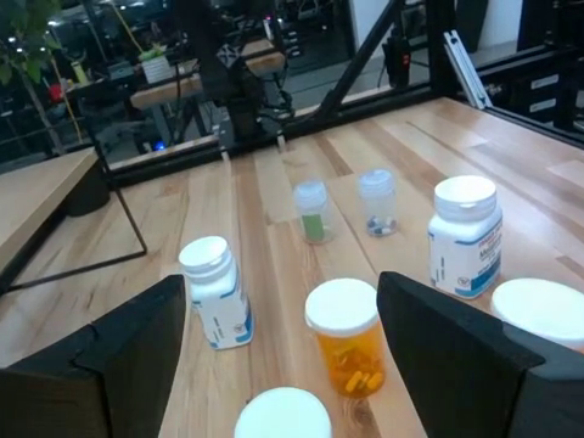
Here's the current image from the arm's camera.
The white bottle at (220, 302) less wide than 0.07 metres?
yes
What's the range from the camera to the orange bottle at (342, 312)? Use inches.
approx. 9.0 inches
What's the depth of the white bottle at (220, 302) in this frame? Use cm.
approx. 29.6 centimetres
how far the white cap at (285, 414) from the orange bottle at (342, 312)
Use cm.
approx. 7.1 centimetres
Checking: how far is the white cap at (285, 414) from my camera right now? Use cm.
approx. 18.2 centimetres
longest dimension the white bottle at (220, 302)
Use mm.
approx. 91 millimetres
